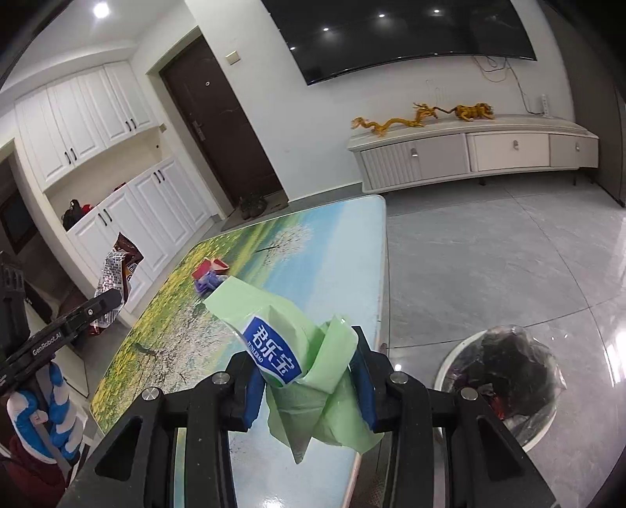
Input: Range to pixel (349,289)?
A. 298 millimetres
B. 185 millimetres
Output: A
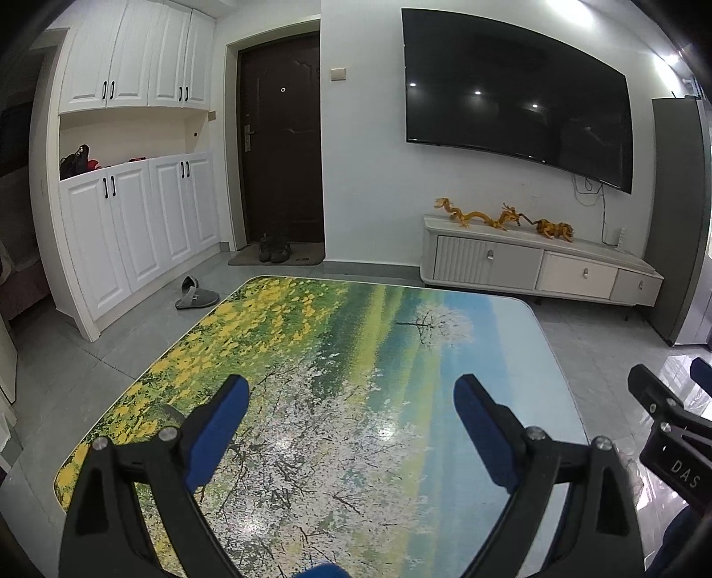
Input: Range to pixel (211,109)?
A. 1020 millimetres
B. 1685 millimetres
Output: B
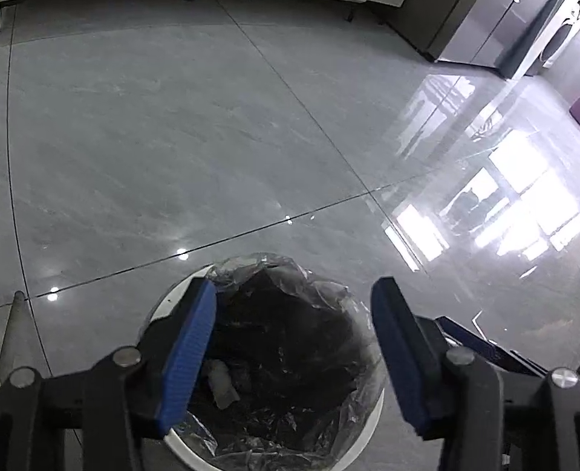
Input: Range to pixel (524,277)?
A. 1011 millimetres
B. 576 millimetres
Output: A
